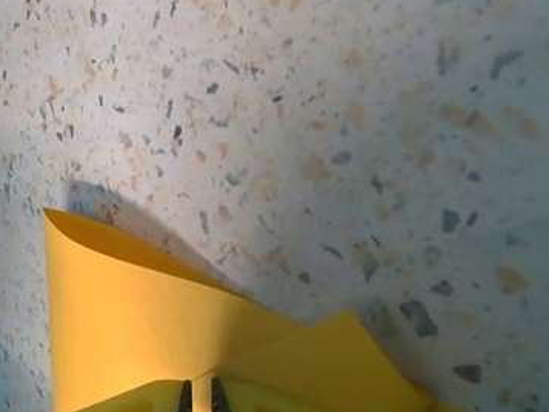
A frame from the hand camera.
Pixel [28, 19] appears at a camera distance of 115 millimeters.
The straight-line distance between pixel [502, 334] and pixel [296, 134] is 33 millimeters.
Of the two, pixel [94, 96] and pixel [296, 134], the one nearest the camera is pixel [296, 134].
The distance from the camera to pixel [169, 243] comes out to 100 millimeters.
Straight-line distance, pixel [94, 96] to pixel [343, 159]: 52 millimeters.
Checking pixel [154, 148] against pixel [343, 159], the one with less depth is pixel [343, 159].
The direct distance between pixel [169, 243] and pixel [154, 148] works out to 16 millimeters.
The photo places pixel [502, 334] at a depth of 68 millimeters.
